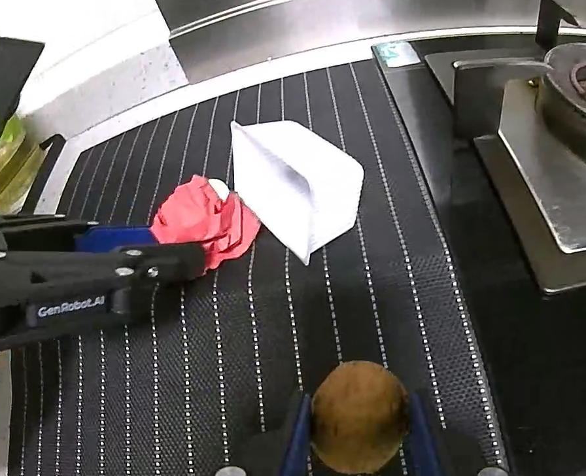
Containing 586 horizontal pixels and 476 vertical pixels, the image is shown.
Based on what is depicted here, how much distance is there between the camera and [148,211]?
285 millimetres

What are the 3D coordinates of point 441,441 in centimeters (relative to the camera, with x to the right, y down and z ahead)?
(3.3, 4.7, 7.9)

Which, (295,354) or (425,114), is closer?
(295,354)

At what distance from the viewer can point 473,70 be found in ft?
0.61

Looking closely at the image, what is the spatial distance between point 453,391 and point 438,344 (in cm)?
2.4

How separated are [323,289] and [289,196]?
0.06 meters

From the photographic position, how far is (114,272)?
5.66 inches

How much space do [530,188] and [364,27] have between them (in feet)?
0.80

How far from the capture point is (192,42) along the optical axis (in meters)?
0.35

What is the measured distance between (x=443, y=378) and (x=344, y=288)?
0.07 m

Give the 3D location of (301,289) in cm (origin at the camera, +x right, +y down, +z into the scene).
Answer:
(0.4, 2.7, 20.6)

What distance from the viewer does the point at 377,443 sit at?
0.10 metres

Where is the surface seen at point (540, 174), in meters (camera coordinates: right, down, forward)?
(0.138, -0.041, 0.197)

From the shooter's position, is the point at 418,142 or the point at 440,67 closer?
the point at 418,142

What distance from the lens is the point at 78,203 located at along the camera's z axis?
326mm

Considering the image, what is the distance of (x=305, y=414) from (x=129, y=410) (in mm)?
139

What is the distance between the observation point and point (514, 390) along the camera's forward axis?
0.472 feet

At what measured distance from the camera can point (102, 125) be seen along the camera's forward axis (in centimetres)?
40.5

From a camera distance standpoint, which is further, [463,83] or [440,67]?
[440,67]

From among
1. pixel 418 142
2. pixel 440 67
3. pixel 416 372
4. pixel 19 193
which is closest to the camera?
pixel 416 372

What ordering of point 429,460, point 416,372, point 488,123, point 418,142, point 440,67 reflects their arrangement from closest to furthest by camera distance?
point 429,460 → point 416,372 → point 488,123 → point 418,142 → point 440,67

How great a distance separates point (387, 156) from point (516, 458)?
7.47 inches

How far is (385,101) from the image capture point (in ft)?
0.94
